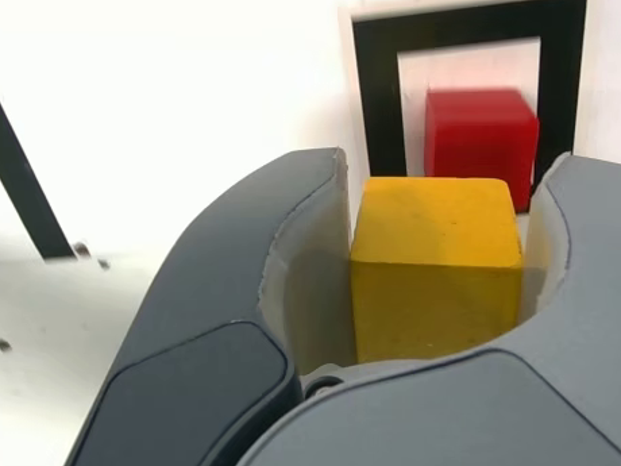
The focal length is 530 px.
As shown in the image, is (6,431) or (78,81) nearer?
(78,81)

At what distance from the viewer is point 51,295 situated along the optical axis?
32.2cm

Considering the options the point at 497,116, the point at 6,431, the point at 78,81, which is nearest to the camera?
the point at 497,116

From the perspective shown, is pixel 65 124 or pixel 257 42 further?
pixel 65 124

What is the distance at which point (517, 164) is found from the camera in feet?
0.667

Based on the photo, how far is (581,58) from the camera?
217 millimetres

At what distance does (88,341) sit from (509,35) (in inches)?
11.72

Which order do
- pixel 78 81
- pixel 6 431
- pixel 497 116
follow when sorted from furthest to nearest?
pixel 6 431 → pixel 78 81 → pixel 497 116

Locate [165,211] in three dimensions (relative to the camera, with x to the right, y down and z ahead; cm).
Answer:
(-7.6, -1.2, 28.1)

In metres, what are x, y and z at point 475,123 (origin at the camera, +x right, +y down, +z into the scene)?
(0.064, -0.042, 0.197)

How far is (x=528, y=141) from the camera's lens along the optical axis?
198 millimetres

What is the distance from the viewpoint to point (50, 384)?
36.9 cm

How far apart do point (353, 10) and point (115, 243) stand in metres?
0.178

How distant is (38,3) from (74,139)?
64 mm

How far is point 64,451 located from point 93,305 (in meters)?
0.156

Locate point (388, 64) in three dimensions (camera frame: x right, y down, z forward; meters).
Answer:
(0.034, -0.074, 0.227)

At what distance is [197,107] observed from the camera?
24.7cm

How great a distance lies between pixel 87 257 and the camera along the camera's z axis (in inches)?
11.96

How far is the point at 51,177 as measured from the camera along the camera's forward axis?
276 mm

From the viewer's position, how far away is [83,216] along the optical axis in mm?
288

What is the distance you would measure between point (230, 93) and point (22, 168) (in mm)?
119

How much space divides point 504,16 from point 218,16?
12.1 cm

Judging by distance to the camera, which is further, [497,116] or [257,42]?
[257,42]
